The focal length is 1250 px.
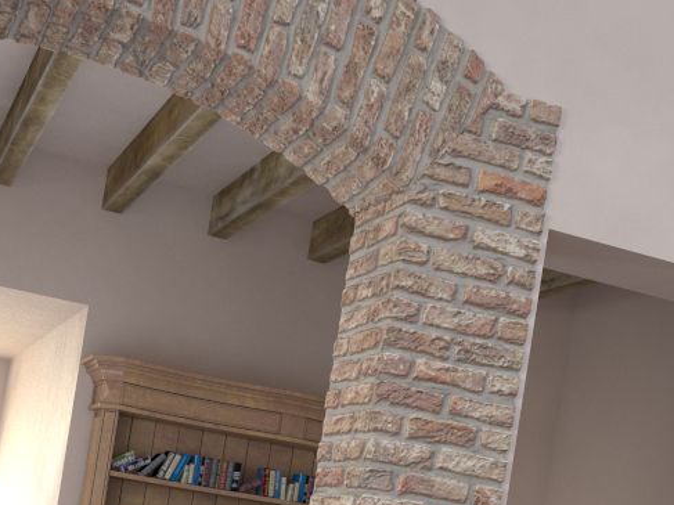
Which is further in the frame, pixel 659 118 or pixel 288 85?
pixel 659 118

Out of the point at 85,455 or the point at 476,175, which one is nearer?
the point at 476,175

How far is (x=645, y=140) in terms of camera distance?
3.88 m

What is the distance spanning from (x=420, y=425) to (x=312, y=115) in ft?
2.88

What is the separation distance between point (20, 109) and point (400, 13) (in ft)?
6.78

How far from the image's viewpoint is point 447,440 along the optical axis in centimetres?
347

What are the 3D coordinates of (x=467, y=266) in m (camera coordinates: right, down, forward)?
(0.36, 0.04, 3.58)

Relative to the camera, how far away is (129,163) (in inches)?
225

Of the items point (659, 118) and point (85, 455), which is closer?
point (659, 118)

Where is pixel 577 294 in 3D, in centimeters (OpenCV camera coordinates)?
(133, 24, 713)

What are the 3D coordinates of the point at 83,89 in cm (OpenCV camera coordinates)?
(-101, -63, 522)

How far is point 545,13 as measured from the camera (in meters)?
3.81

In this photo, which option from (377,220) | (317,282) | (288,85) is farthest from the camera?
(317,282)

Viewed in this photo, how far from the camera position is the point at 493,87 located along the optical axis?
12.1ft

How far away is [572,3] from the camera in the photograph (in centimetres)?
385

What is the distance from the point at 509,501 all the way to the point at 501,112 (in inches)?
140

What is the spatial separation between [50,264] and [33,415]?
1448 millimetres

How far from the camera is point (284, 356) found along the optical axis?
643 cm

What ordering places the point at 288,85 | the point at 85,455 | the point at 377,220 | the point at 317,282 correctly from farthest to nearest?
1. the point at 317,282
2. the point at 85,455
3. the point at 377,220
4. the point at 288,85

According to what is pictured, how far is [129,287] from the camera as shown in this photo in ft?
20.3

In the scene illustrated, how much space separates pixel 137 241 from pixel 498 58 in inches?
115

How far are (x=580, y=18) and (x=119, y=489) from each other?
3.25 m

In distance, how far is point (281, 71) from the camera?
3469mm
